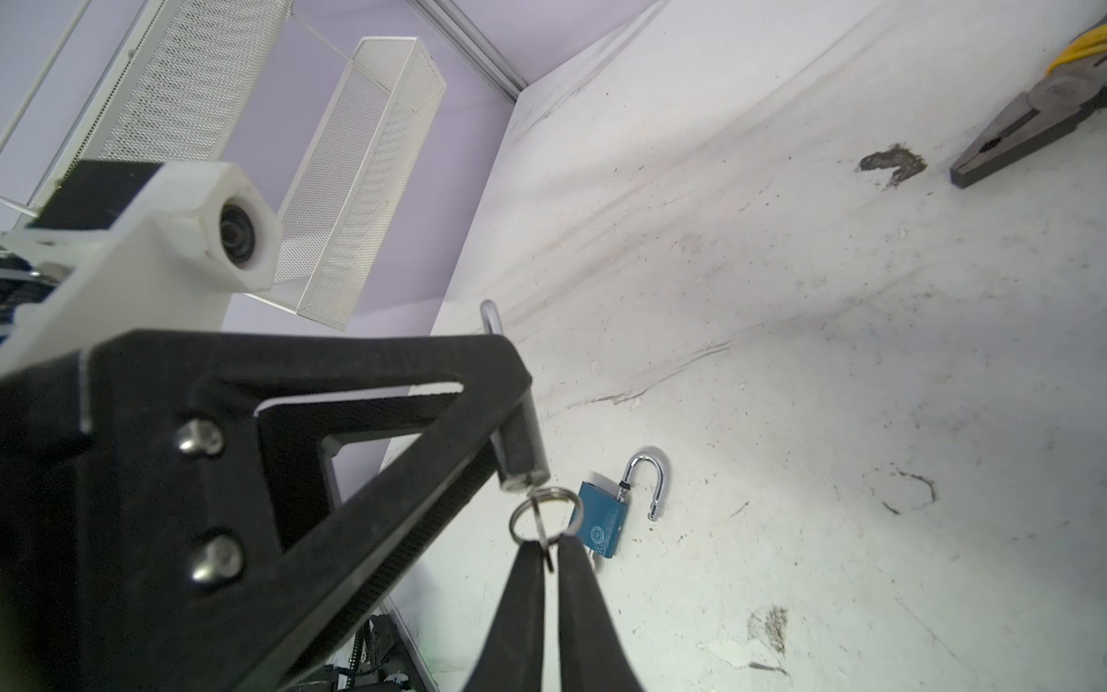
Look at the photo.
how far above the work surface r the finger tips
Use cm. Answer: 17
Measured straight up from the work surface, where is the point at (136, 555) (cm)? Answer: 24
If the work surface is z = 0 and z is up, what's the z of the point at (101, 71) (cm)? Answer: 40
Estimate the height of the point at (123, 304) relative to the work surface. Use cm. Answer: 26
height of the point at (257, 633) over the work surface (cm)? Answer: 22
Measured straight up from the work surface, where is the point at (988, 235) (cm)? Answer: 0
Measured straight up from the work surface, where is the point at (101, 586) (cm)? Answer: 24
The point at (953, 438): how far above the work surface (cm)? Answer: 0
